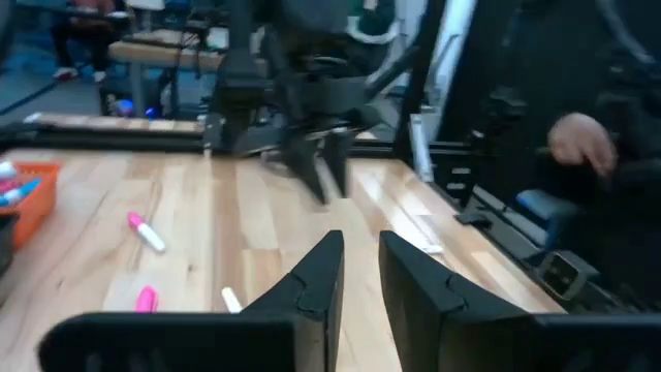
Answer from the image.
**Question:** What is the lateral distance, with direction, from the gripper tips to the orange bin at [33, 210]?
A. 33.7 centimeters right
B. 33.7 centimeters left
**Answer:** B

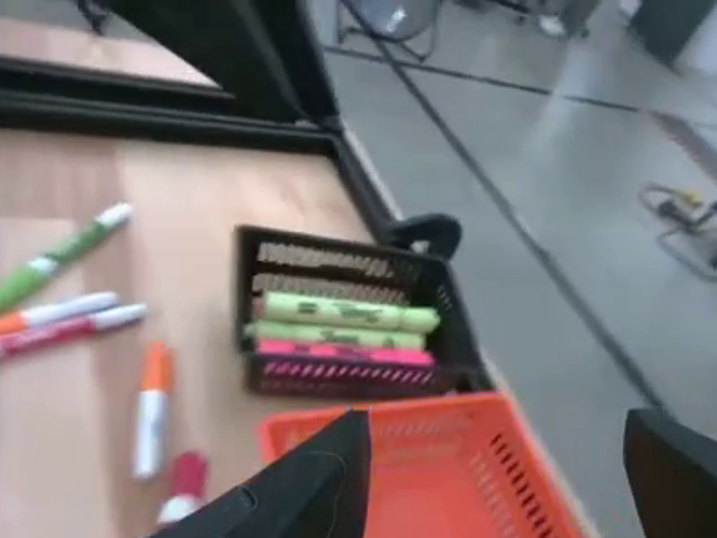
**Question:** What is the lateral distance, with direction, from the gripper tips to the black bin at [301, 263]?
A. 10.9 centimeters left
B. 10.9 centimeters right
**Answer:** A

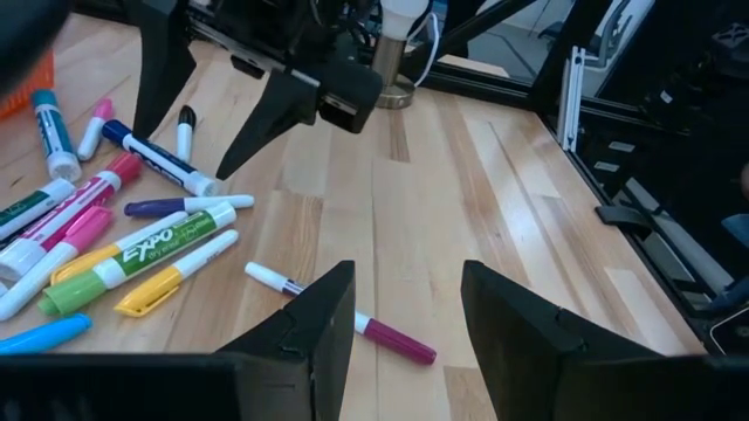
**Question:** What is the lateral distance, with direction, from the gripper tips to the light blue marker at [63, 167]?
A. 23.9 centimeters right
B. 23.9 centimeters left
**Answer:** B

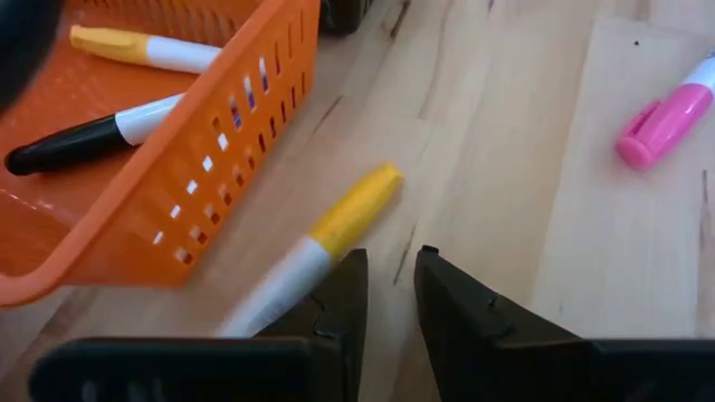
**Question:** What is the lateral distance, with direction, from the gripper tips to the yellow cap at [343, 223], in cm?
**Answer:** 1.5 centimeters left.

